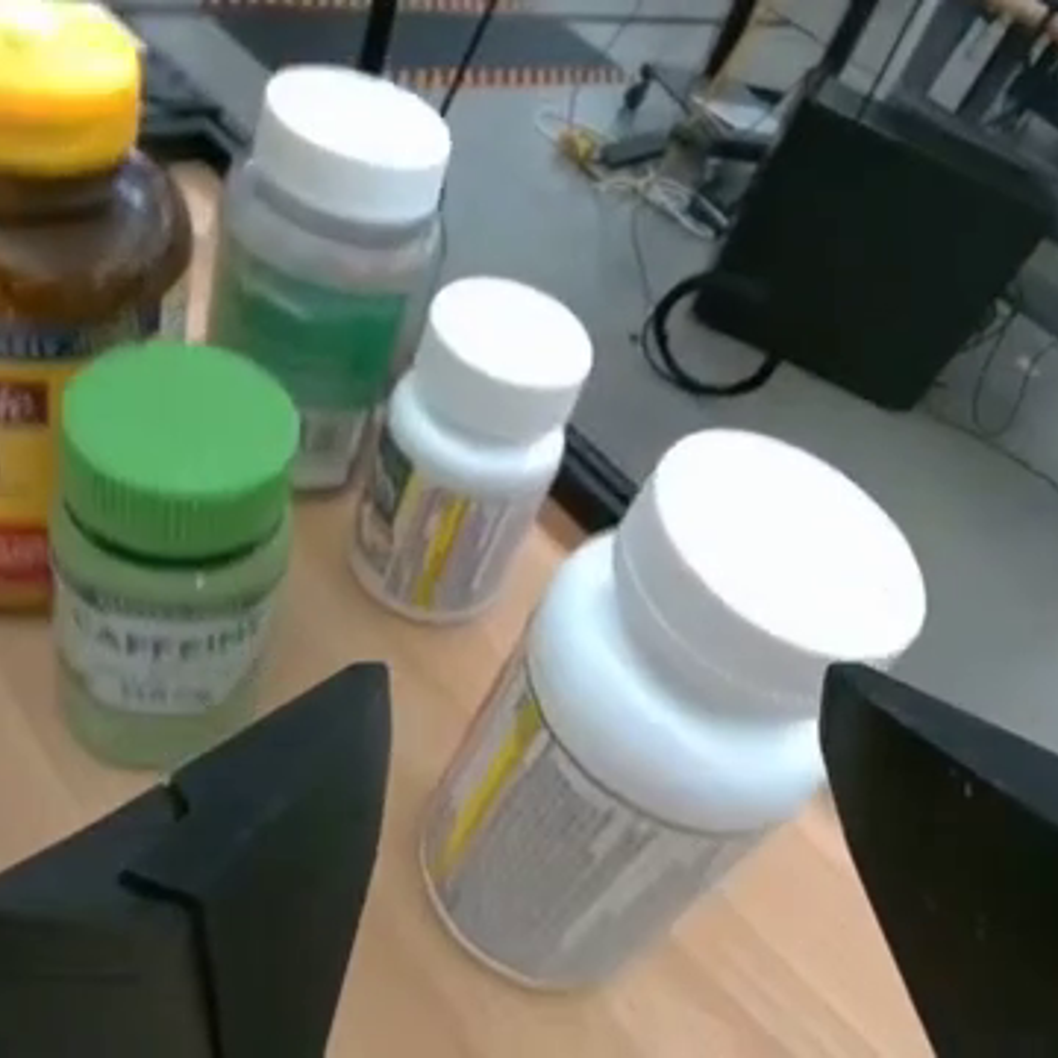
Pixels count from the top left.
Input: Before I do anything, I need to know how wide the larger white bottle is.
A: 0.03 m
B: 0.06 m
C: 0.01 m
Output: B
